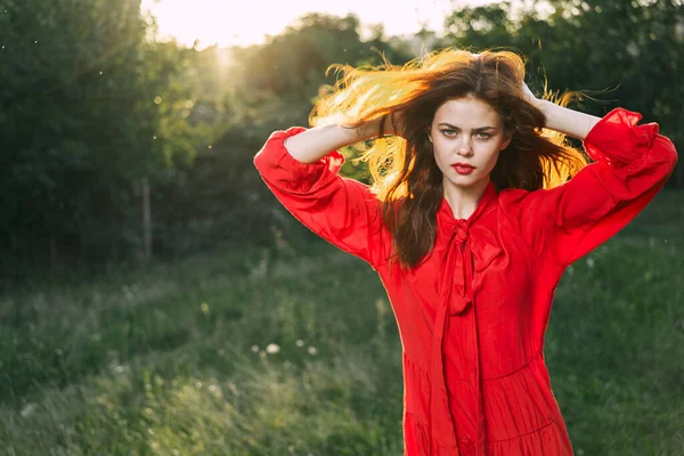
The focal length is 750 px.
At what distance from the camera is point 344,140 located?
227 centimetres

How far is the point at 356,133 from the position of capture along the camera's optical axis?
7.44 ft

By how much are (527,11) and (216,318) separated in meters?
4.14

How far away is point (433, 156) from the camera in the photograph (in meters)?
2.28

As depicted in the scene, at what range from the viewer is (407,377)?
7.33 feet

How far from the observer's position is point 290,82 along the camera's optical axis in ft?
77.8

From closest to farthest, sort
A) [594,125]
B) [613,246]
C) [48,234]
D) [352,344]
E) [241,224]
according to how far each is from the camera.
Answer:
1. [594,125]
2. [352,344]
3. [613,246]
4. [48,234]
5. [241,224]

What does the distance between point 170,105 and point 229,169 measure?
418 cm

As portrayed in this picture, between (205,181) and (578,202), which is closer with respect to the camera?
(578,202)

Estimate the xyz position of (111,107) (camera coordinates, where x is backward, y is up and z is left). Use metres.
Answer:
(-9.20, 1.48, 2.84)

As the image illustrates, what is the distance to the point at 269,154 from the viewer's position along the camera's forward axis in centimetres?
228

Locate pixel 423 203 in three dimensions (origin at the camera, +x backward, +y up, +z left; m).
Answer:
(-2.25, 0.07, -0.25)

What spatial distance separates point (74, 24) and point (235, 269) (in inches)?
187

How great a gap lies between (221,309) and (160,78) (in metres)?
3.76

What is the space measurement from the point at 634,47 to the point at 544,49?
594mm

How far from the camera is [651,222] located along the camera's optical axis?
12.3 meters

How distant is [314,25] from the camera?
965 inches

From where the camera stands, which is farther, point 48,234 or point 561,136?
point 48,234

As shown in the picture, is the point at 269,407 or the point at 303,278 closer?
the point at 269,407

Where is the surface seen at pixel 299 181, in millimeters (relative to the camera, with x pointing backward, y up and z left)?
(-2287, 141, 131)

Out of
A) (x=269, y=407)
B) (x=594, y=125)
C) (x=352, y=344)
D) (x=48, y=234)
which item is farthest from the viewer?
(x=48, y=234)

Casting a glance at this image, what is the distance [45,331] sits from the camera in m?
6.71

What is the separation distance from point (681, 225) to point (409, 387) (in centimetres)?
920
